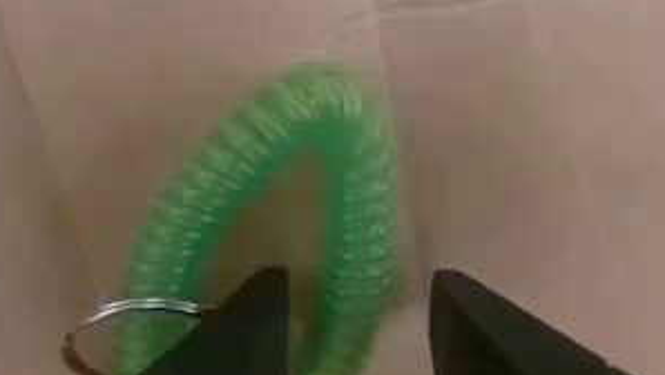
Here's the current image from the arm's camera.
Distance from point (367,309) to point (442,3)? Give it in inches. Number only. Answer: 1.8
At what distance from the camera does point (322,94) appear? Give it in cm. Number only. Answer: 9.4
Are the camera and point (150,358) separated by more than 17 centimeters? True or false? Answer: false
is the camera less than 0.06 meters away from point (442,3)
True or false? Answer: false
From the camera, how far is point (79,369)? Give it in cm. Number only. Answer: 10.3
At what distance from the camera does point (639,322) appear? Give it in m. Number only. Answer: 0.122
